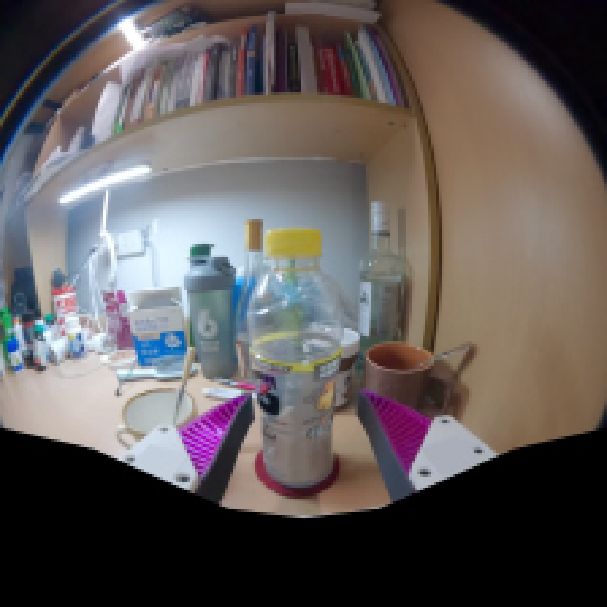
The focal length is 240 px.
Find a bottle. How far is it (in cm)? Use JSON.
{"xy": [294, 318], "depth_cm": 14.9}
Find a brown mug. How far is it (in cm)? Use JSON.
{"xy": [391, 375], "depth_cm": 26.1}
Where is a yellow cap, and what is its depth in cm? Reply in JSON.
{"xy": [288, 242], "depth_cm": 15.3}
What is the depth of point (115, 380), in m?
0.347
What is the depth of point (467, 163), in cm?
21.3
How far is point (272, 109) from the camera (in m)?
0.273
